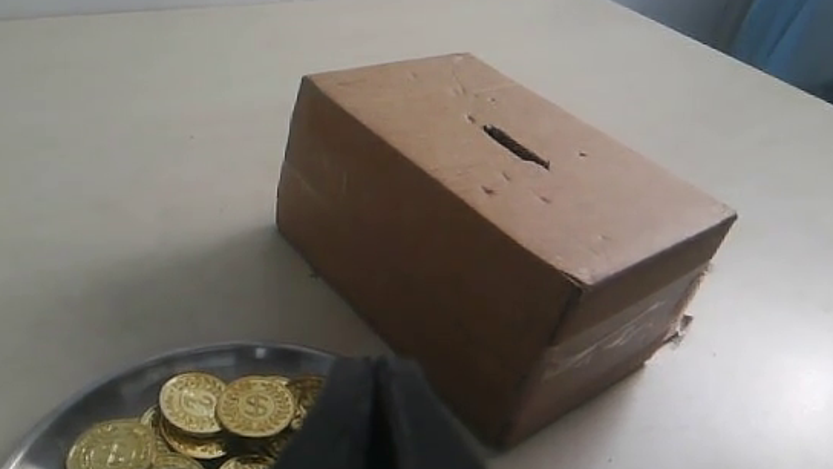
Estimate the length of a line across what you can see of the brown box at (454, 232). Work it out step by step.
Real size ≈ 23.6 cm
Opposite edges: (290, 135), (653, 351)
Apparent size = sqrt((653 - 290)^2 + (351 - 135)^2) = 422 px
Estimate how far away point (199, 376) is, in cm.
35.7
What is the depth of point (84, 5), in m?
0.708
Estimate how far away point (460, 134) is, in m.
0.396
